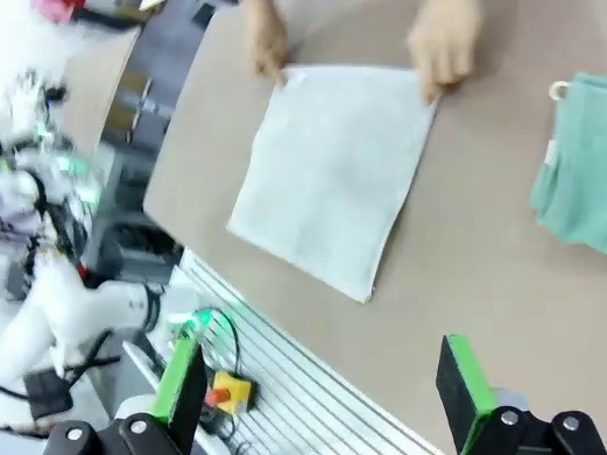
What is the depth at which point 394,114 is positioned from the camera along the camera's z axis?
0.577 m

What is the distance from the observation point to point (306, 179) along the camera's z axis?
676mm

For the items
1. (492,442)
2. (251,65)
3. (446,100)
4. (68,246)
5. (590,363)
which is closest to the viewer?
(492,442)

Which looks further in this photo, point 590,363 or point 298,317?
point 298,317

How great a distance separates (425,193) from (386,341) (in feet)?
0.643

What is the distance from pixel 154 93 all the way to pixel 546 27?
391.3cm

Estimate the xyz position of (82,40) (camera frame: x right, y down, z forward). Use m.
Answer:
(-2.660, -2.257, 4.266)

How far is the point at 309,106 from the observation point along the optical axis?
70.3 cm

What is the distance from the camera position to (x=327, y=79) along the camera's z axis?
2.238 ft

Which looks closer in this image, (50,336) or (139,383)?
(50,336)

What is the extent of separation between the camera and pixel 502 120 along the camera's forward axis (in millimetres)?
461

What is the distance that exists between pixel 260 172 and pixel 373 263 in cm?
30.3

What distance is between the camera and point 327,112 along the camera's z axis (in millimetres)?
668

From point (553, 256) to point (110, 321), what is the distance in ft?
2.836

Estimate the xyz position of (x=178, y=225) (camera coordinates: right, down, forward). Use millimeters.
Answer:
(-284, -6, 940)

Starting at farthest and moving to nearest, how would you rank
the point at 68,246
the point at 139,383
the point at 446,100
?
the point at 68,246
the point at 139,383
the point at 446,100

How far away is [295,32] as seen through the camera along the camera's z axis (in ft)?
2.523

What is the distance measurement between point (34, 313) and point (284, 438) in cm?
58.9

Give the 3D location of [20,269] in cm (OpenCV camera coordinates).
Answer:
(-198.3, 28.7, 249.9)

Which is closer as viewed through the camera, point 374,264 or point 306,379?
point 374,264

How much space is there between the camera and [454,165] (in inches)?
19.68

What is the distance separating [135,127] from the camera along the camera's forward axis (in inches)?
159.88

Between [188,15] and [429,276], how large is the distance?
3.996m
